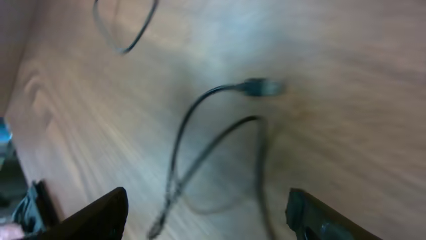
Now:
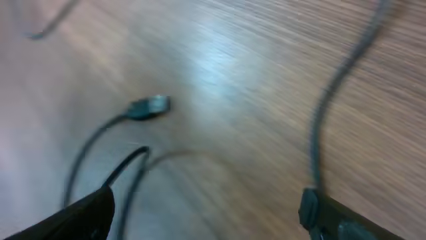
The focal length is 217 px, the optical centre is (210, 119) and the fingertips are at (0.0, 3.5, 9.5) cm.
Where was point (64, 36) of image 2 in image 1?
[153, 42]
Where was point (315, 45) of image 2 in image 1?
out of view
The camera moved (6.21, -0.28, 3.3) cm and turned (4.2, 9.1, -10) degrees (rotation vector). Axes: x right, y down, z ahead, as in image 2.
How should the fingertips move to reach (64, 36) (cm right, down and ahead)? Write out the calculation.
Match in image 1: (153, 42)
Lens distortion: small
With the camera's turn undone = (153, 42) rotated by (-4.2, -9.1, 10) degrees = (130, 44)
Shift in x = 130 − 64 = 66 px
Pixels from centre = 130 − 210 = -80 px
Depth = (focal length × move right − pixels from centre × move ahead) / shift = (217 × 6.21 − (-80) × 3.3) / 66 = (1347.57 − (-264)) / 66 = 1611.57 / 66 = 24.4 cm
Right of the camera ≈ -16.7 cm
Down from the camera ≈ -9.5 cm
Offset = (right, down, depth) − fingertips = (-16.7, -9.5, 24.4) − (0.0, 3.5, 9.5) = (-16.7, -13.0, 14.9) cm
Between the fingers? no
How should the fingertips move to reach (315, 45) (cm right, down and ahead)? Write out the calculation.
Match in image 1: out of view, so can't triangulate
Depth ≈ 12.8 cm
Right of the camera = (x − centre x) × depth / focal length = (315 − 210) × 12.8 / 217 = 6.2 cm
Down from the camera = (y − centre y) × depth / focal length = (45 − 119) × 12.8 / 217 = -4.4 cm
Offset = (right, down, depth) − fingertips = (6.2, -4.4, 12.8) − (0.0, 3.5, 9.5) = (6.2, -7.9, 3.3) cm
Between the fingers? no
